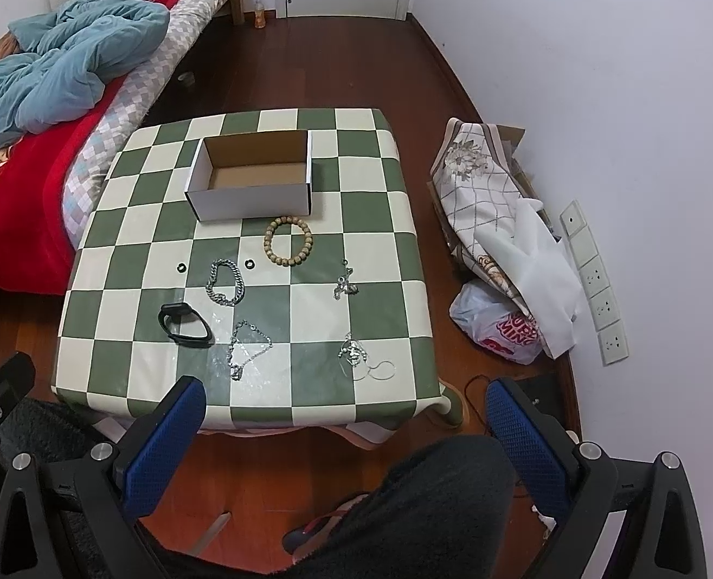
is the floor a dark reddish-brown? yes, it is
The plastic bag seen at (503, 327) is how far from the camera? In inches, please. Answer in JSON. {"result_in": 30.4}
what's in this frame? A checkered table with jewelry, a black wristband and an open box on it, next to a bed in a room with a dark reddish wood floor.
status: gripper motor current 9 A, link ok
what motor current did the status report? The gripper motor current is 9 A.
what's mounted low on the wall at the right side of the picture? a row of white wall sockets
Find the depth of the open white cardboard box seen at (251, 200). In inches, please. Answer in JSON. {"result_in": 17.7}
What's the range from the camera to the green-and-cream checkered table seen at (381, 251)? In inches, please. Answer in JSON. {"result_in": 19.0}
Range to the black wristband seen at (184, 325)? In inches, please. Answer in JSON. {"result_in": 16.1}
